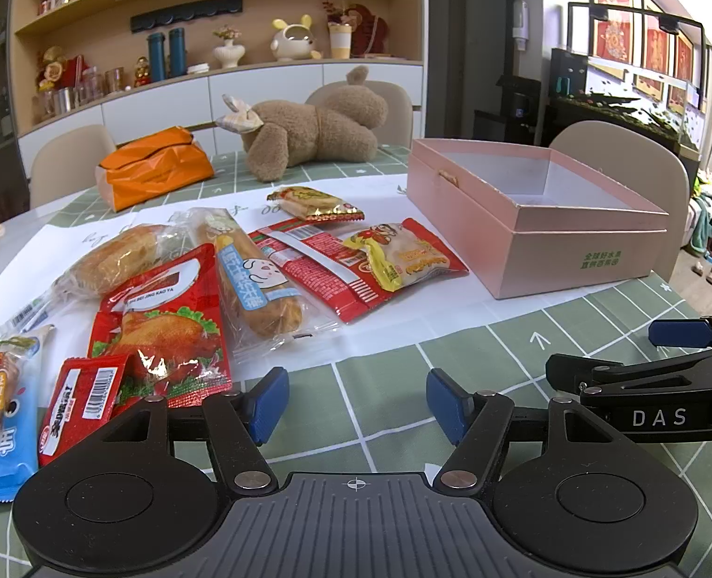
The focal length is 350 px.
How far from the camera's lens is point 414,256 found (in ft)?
0.76

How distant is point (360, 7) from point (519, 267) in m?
1.60

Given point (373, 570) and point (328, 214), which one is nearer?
point (373, 570)

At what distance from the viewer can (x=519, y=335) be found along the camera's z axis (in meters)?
0.19

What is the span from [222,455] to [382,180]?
0.40 m

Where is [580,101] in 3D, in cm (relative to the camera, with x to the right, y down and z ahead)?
(130.8, -109.7, 151.1)

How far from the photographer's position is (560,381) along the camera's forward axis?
14.6 cm

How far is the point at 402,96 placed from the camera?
0.80 m

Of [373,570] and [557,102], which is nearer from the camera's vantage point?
[373,570]

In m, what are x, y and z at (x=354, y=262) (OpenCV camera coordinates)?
(-0.001, -0.018, 0.239)

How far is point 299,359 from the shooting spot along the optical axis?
0.18 m

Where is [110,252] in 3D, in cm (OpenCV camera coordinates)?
(-17.1, -2.6, 20.1)

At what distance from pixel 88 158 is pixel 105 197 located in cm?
76.2

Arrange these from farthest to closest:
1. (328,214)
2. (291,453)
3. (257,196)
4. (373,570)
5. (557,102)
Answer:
(557,102), (257,196), (328,214), (291,453), (373,570)

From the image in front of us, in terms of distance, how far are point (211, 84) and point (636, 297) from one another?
1.29 meters

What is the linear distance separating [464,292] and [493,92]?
3097 mm

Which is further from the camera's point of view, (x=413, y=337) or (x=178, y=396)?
(x=413, y=337)

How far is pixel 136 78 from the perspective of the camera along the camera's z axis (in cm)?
100.9

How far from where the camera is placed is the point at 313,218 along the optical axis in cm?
29.2

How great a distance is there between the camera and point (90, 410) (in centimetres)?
12.5

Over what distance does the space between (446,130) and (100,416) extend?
3.23m

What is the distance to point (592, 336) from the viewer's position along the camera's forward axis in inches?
7.47

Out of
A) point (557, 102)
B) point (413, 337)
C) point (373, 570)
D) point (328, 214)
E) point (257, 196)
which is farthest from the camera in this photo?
point (557, 102)
